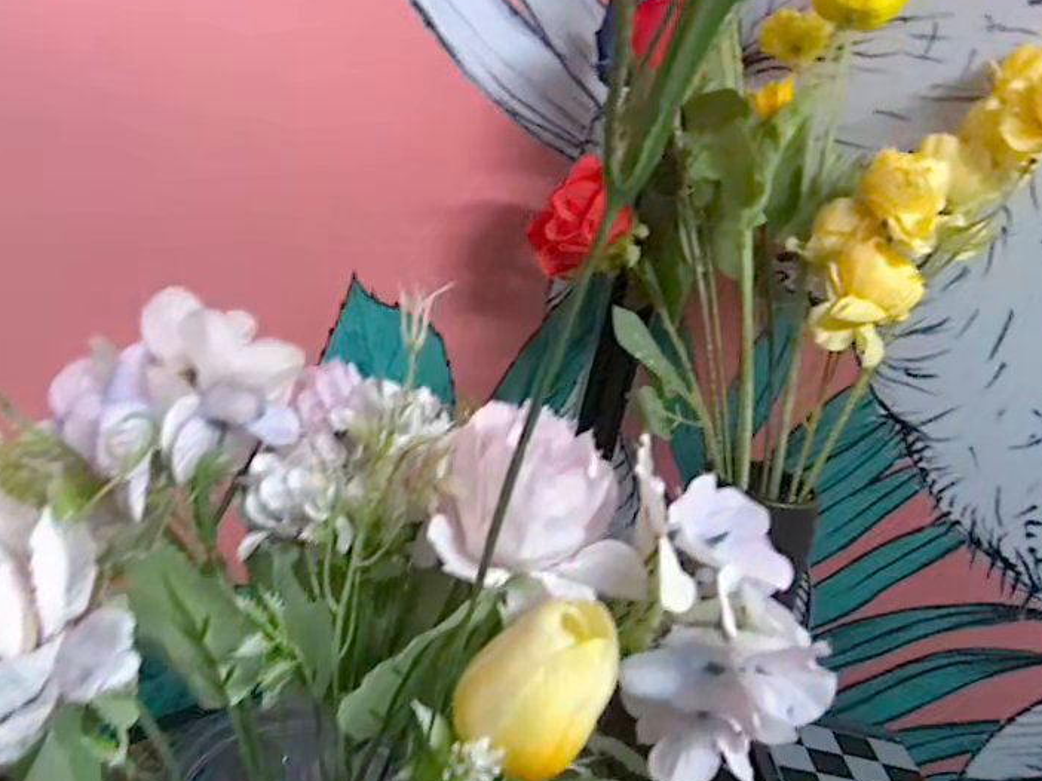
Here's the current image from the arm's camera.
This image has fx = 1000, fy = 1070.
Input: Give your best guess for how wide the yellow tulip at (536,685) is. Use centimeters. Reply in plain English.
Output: The real width of the yellow tulip at (536,685) is roughly 4 centimeters.
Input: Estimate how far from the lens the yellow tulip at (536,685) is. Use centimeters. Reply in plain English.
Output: The yellow tulip at (536,685) has a depth from the camera of 23 centimeters.
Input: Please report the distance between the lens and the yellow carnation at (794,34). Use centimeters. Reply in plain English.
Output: The distance from the camera to the yellow carnation at (794,34) is 70 centimeters.
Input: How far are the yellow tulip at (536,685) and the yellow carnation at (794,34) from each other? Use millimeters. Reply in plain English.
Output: The yellow carnation at (794,34) lies at a distance from the yellow tulip at (536,685) of about 649 millimeters.
